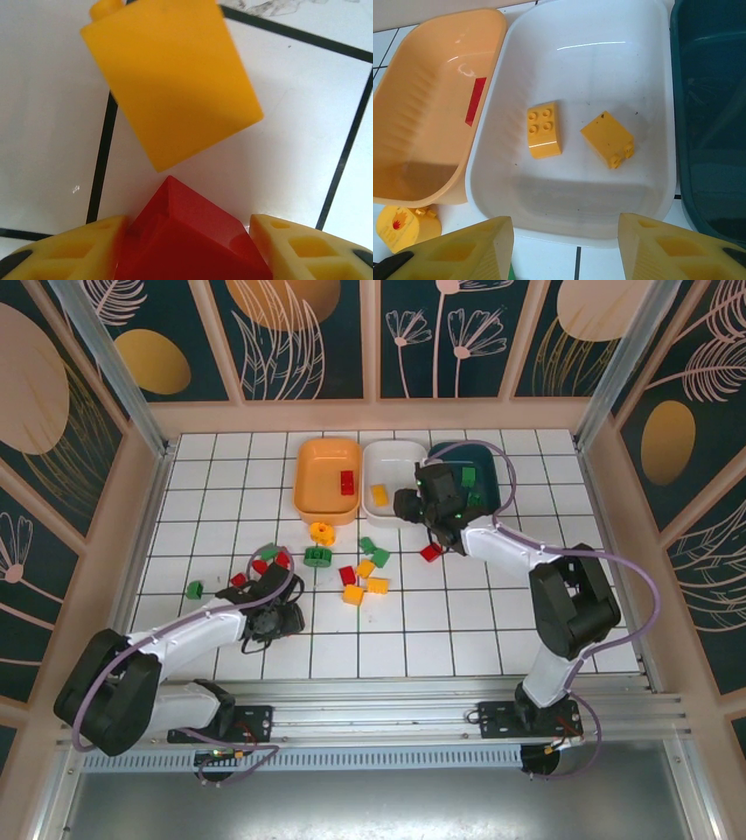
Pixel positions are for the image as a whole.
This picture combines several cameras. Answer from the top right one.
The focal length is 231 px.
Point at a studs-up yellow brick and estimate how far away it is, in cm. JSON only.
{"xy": [543, 129], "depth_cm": 23.9}
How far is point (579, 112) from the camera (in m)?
0.261
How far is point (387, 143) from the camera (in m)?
0.285
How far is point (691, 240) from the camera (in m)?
0.067
